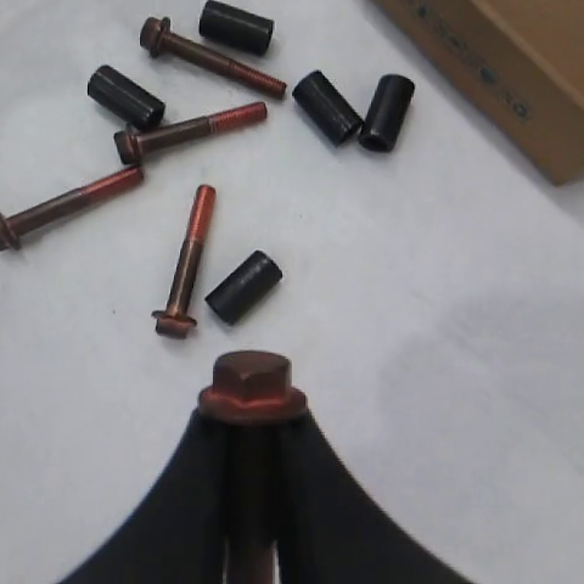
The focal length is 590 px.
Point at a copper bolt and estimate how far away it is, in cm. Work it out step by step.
Pixel: (135, 146)
Edge pixels: (119, 149), (265, 118)
Size in the image = sqrt((265 - 119)^2 + (149 - 118)^2) = 149 px
Real size ≈ 6.1 cm
Distance from the camera = focal length * real size / size in the image = 590 * 6.1 / 149 = 24.2 cm
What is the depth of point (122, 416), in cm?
23.9
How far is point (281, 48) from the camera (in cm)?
24.8
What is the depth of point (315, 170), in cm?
24.4
